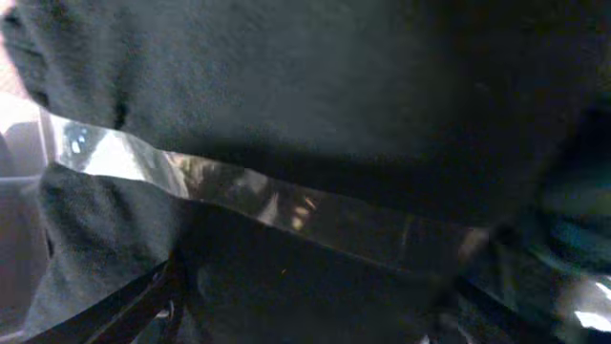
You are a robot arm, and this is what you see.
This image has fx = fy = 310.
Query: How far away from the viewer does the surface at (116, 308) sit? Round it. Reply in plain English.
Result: In camera coordinates, the surface at (116, 308) has a depth of 6 cm.
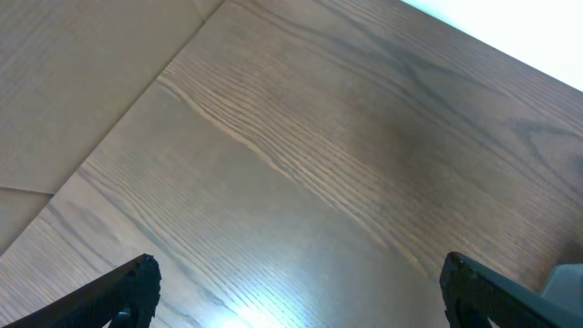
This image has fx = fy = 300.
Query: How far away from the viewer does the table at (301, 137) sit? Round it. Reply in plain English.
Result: In camera coordinates, the table at (301, 137) has a depth of 45 cm.
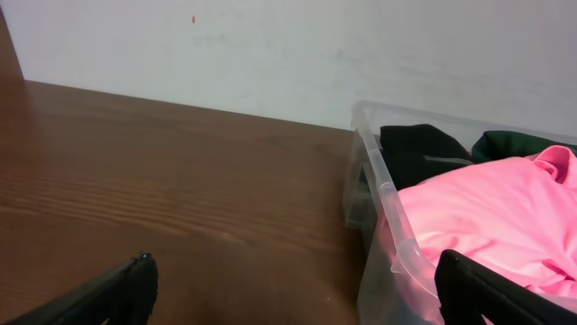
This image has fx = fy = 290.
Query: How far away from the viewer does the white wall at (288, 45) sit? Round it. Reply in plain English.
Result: In camera coordinates, the white wall at (288, 45) has a depth of 55 cm.
